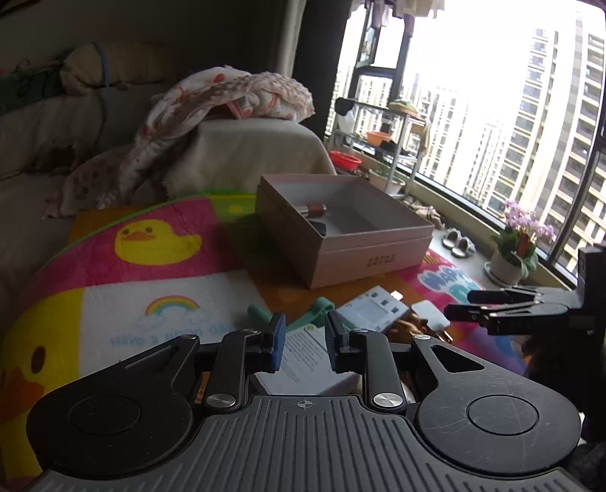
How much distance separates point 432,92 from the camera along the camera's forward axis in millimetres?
2148

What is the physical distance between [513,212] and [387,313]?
1.71m

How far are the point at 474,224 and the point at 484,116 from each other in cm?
99.1

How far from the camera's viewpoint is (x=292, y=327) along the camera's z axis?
0.784 ft

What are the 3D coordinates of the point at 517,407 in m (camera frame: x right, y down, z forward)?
(0.053, 0.039, 0.046)

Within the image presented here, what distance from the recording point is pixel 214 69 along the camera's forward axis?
51.4 cm

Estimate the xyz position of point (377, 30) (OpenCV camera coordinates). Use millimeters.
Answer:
(732, -2159, 2096)

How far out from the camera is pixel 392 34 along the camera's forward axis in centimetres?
210.7

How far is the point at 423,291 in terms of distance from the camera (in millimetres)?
349

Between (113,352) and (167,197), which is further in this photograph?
(167,197)

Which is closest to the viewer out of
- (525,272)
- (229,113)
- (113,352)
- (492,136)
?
(113,352)

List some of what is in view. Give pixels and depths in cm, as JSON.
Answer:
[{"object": "open pink box", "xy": [375, 257], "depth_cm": 34.0}, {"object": "small white carton", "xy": [303, 360], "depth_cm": 19.7}]

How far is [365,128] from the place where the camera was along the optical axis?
262.3 centimetres

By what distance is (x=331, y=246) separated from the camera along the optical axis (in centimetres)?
29.6

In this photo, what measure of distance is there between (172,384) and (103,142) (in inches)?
42.19

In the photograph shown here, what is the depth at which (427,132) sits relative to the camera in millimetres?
2019

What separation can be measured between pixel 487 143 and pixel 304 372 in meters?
2.53

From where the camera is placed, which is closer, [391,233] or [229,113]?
[391,233]
